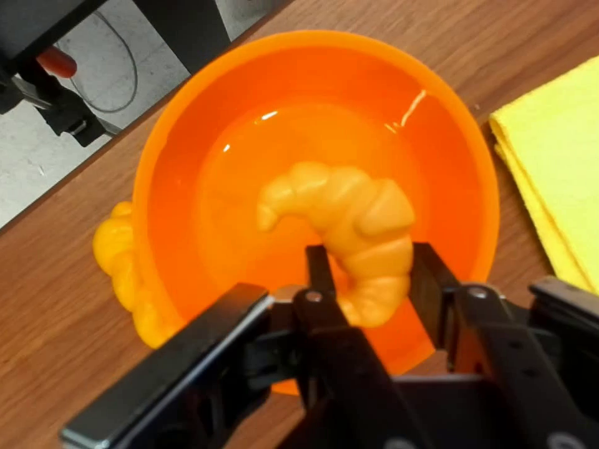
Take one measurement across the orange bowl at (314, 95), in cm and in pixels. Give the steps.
Real size ≈ 15.4 cm
Opposite edges: (134, 190), (484, 143)
Size in pixels = √((484 - 134)² + (190 - 143)²) = 353 px
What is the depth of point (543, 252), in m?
0.24
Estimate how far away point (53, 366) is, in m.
0.24
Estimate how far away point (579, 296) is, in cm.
12.3
